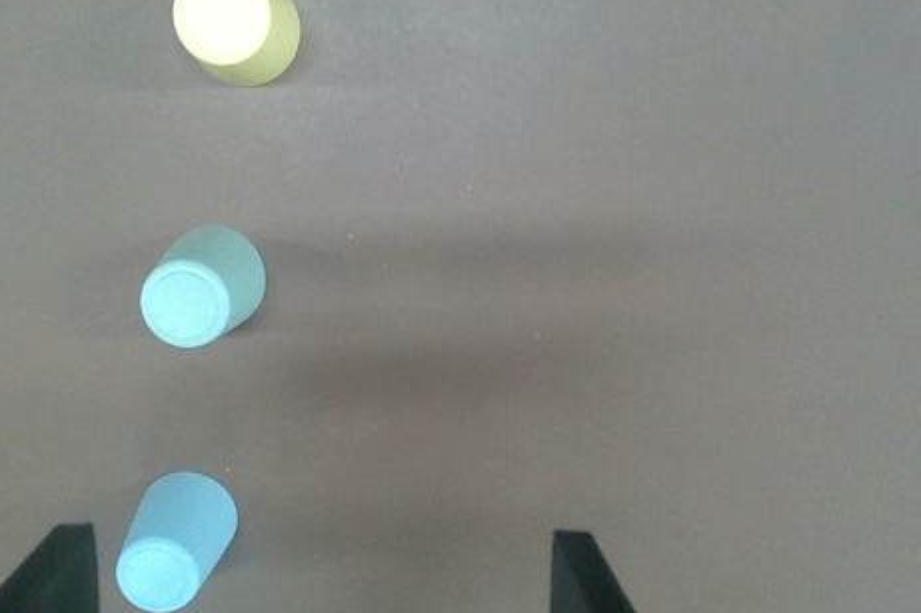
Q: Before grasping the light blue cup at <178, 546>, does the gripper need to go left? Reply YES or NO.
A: YES
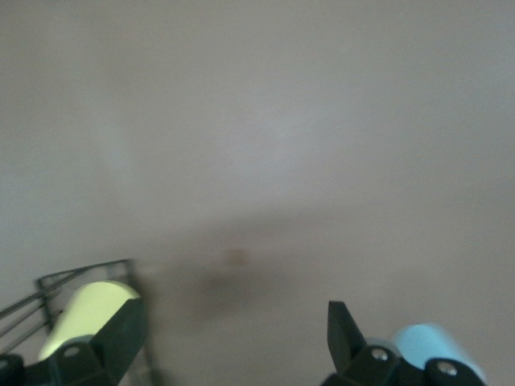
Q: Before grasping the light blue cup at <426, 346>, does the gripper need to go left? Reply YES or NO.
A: NO
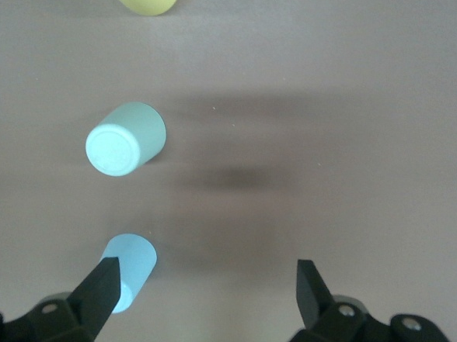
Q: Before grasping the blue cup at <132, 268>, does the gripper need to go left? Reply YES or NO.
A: YES
